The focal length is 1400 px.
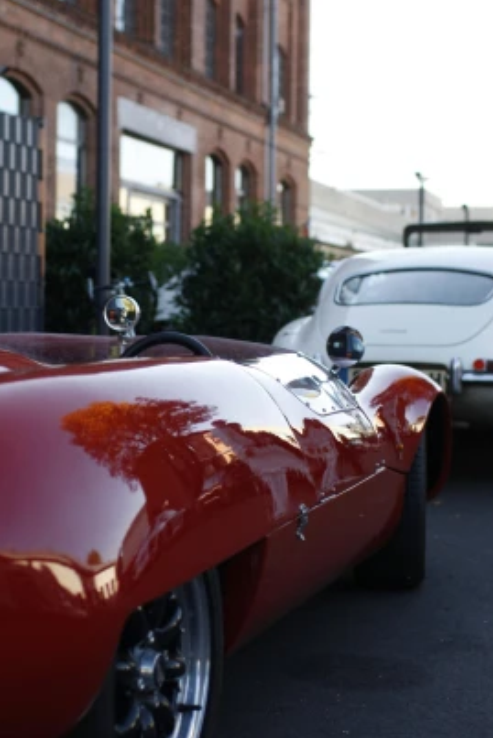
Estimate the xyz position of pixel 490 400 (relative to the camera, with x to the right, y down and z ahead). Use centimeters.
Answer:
(150, 19, 871)

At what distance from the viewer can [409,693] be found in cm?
421

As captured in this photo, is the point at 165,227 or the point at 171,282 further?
the point at 165,227

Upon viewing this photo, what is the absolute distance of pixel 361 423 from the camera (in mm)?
4537

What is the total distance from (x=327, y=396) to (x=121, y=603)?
1.85 meters

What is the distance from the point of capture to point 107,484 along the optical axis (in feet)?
8.61

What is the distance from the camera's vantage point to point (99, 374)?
118 inches

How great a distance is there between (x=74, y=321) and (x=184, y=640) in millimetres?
15781

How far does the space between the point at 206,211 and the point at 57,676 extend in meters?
30.8

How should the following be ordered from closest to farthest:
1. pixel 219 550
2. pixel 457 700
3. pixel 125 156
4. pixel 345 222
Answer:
pixel 219 550, pixel 457 700, pixel 125 156, pixel 345 222

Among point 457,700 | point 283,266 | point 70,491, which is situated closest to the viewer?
point 70,491

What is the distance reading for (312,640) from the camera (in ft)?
15.8

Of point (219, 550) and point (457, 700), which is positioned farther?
point (457, 700)

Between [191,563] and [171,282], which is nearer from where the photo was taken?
[191,563]

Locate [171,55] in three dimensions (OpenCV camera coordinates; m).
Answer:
(-1.66, -6.92, 30.91)

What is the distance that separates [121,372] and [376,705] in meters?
1.54

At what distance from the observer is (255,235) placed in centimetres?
1828

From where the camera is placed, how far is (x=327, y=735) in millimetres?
3782

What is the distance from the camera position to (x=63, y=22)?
2451 cm

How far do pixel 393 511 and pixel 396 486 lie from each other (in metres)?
0.14

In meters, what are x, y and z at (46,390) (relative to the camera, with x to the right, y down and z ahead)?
(-0.40, 0.04, 2.79)

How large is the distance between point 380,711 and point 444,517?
3.75 m

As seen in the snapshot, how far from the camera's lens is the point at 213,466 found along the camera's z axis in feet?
10.0
